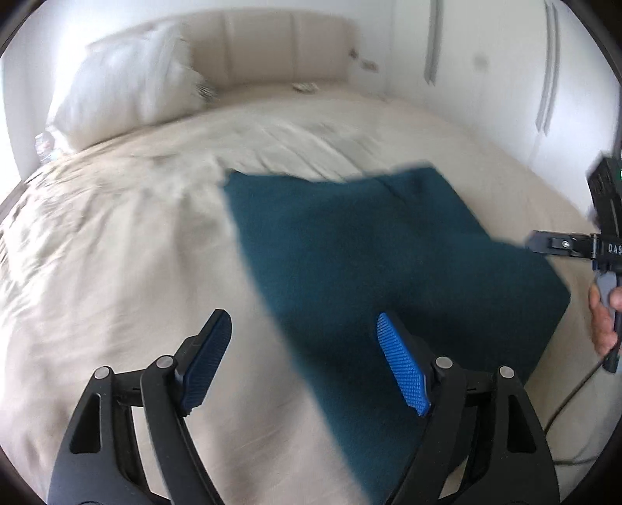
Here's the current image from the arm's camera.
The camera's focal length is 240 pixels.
The spot at pixel x=302, y=303 has a depth from the camera of 192 mm.
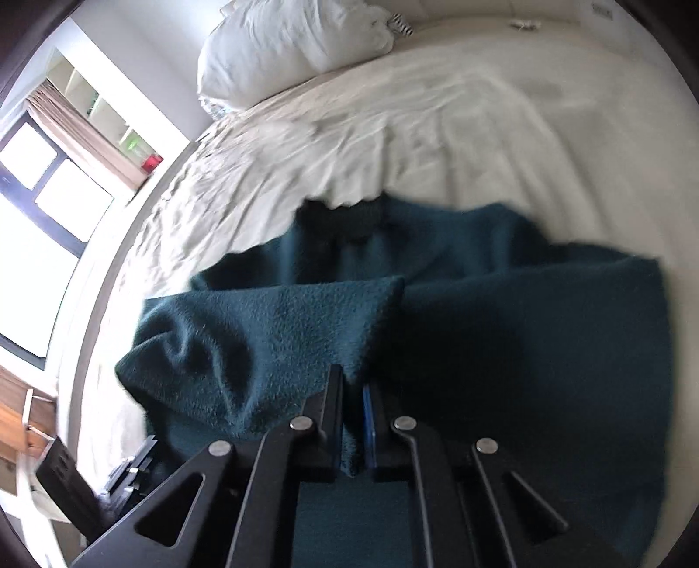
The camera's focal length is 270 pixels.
The spot at pixel x=419, y=380 has a depth from the camera of 127 mm.
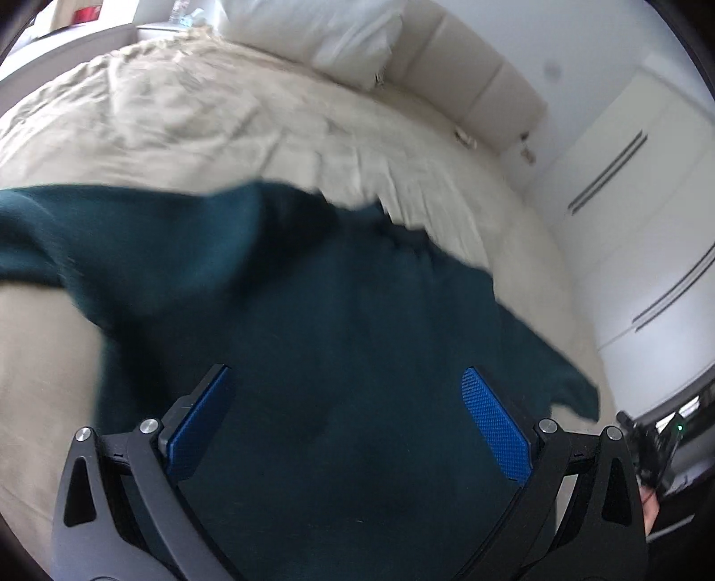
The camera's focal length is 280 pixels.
The spot at pixel x=399, y=181 has a depth from the camera of 460 mm.
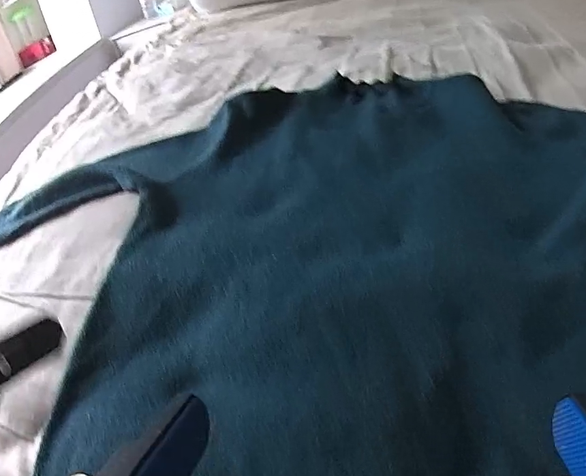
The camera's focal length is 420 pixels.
The spot at pixel x=531, y=73 has a depth from the camera of 522 mm.
